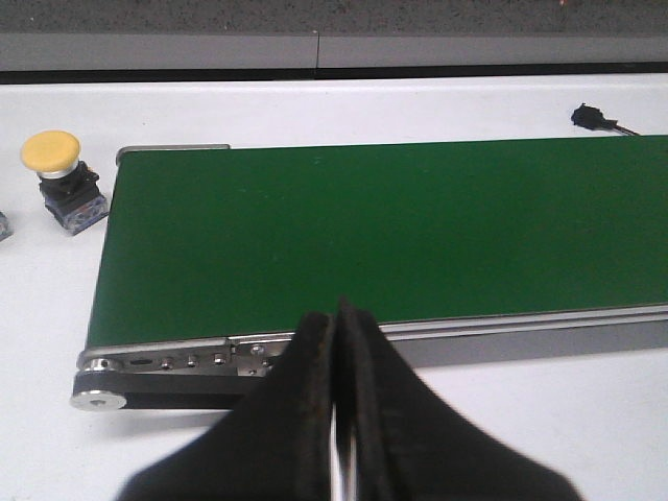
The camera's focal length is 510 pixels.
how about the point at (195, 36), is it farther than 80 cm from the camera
no
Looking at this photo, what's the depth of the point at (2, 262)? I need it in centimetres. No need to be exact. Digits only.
38
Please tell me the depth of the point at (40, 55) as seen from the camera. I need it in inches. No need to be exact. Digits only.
19
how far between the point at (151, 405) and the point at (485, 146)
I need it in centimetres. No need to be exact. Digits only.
29
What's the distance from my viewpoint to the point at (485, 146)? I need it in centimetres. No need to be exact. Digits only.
40
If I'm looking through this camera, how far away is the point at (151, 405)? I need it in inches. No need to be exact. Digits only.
11
